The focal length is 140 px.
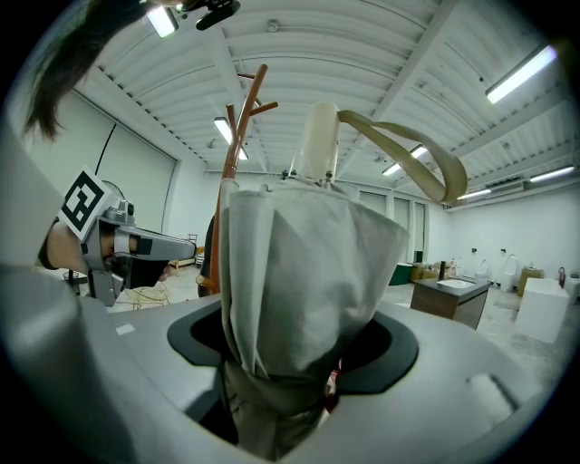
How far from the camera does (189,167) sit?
112.52 inches

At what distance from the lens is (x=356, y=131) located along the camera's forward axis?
1905 millimetres

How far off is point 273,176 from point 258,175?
1.340ft

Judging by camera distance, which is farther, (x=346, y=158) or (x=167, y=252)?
(x=346, y=158)

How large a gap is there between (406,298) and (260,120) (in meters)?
4.19

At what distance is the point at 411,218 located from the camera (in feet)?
11.27

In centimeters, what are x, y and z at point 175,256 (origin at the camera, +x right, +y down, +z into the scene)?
(-14.3, 3.8, 13.8)

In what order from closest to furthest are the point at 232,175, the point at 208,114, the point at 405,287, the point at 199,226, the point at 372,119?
the point at 232,175
the point at 372,119
the point at 208,114
the point at 405,287
the point at 199,226

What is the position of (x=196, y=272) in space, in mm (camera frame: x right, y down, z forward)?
(-2086, 1031, 2582)

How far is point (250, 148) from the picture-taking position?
8.909ft

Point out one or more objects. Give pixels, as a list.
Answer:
- folded beige umbrella (303, 263)

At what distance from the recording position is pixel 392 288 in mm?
2575

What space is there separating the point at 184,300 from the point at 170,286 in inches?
21.06

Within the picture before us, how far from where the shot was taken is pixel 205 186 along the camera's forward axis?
347.1cm

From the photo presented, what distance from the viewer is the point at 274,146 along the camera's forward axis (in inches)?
103.54

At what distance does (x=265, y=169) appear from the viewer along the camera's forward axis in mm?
3311

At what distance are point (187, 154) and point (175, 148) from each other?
0.40m

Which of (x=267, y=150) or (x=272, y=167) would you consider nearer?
(x=267, y=150)
